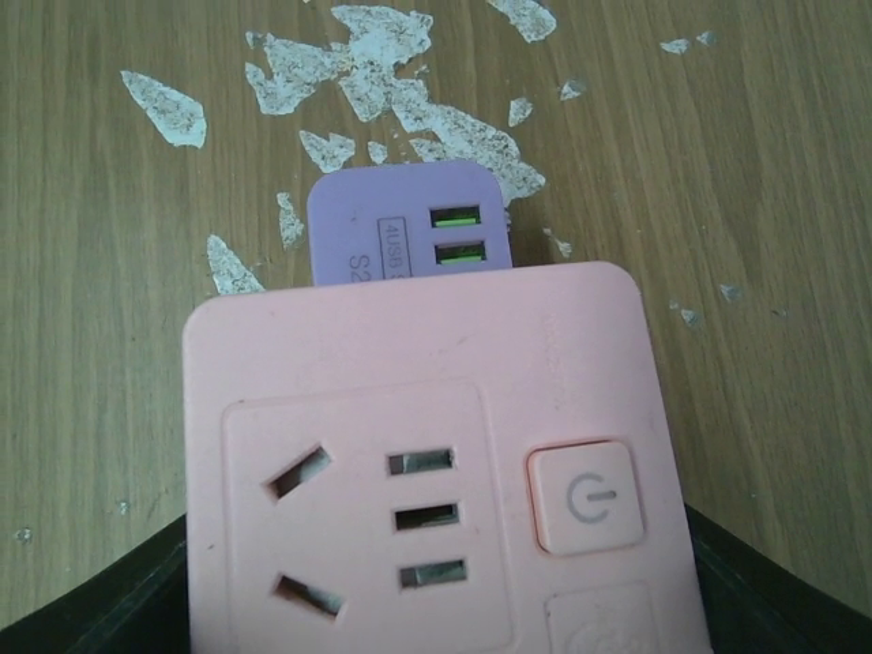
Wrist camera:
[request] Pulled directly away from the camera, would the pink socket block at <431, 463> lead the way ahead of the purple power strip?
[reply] No
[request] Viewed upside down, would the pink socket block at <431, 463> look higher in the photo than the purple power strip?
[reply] Yes
